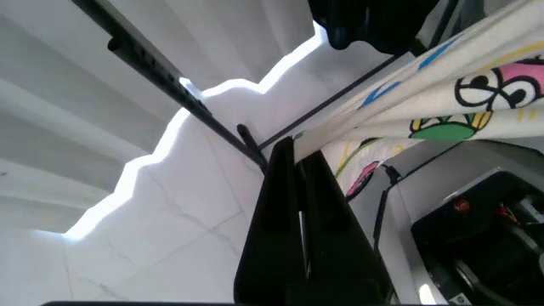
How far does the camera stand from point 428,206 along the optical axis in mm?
667

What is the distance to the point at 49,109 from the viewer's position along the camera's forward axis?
2.597 ft

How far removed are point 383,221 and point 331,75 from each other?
610 mm

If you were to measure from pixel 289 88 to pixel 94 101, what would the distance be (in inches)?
26.59

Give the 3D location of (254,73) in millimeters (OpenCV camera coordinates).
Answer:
(-53, -306, 1058)

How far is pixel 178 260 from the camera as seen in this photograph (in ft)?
3.320

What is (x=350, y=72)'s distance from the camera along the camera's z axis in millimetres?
1052

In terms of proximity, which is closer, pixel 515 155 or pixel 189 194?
pixel 515 155

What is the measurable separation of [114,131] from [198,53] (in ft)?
1.370

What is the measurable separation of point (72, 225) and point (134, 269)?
350 millimetres

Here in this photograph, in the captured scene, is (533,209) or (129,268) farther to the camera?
(129,268)

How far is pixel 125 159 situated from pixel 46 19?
1.981 feet

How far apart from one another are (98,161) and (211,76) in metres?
0.542

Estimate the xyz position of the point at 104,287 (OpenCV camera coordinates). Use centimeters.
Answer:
(-62.9, 51.6, 104.6)

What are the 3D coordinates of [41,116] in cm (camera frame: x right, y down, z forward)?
(-66.4, -10.7, 79.9)

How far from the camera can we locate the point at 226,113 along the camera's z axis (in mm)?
1128

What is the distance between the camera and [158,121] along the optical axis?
1088mm

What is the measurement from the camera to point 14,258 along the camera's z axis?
1166 mm

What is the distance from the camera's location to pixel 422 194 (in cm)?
67.7

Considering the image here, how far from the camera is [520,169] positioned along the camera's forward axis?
638 millimetres
